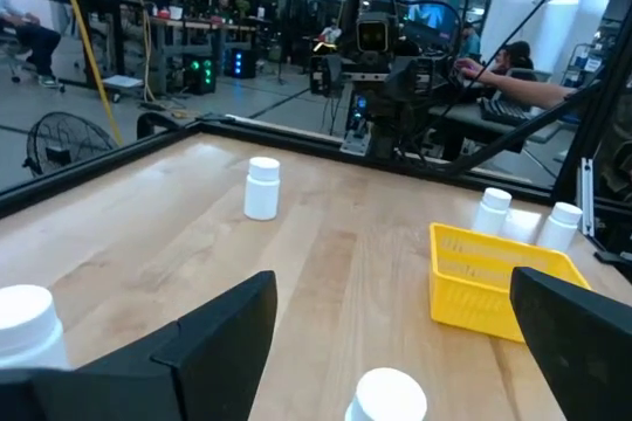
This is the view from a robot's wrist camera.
Hey, how wide's the bottle near (263, 177) (centimetres)? Roughly is fine. 4
how long is the bottle near (263, 177)
Give it in centimetres. Roughly is fine. 7
